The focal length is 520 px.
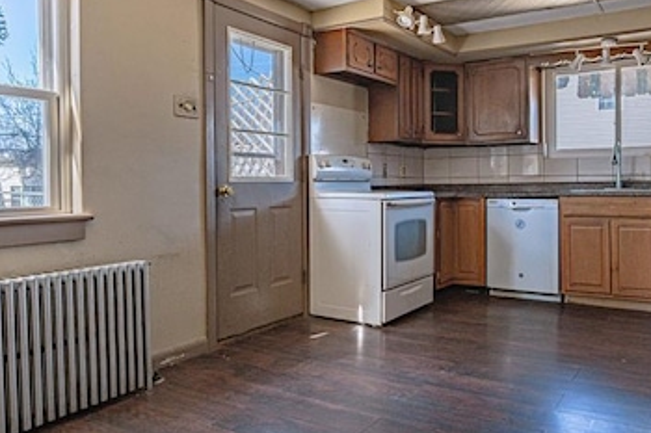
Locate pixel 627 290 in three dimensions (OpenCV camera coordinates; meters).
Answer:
(2.24, 0.55, 3.58)

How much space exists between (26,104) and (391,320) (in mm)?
2392

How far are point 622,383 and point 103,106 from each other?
110 inches

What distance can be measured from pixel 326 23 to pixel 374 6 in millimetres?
417

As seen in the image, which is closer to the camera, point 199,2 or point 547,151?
point 199,2

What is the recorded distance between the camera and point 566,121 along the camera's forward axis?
4.37m

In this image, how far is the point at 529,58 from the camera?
14.0 ft

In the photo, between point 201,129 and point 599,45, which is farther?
point 599,45

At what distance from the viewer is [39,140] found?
2506 millimetres

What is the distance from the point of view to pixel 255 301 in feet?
11.4

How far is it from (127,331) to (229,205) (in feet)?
3.19

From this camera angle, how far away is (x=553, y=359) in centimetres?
269

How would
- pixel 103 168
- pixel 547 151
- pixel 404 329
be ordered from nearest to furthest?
1. pixel 103 168
2. pixel 404 329
3. pixel 547 151

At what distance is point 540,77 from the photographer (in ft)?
14.5

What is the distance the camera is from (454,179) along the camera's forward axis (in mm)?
5025

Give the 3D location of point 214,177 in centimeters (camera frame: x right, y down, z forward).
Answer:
(-62, -24, 315)

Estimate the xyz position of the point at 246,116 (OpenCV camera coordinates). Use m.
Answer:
(-0.48, -0.65, 3.41)

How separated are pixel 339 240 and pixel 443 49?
181cm

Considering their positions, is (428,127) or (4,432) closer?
(4,432)

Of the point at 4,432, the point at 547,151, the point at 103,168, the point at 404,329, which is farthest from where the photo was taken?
the point at 547,151

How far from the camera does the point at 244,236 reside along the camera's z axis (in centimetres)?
339

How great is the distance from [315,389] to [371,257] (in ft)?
3.96

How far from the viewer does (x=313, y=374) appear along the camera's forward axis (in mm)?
2695
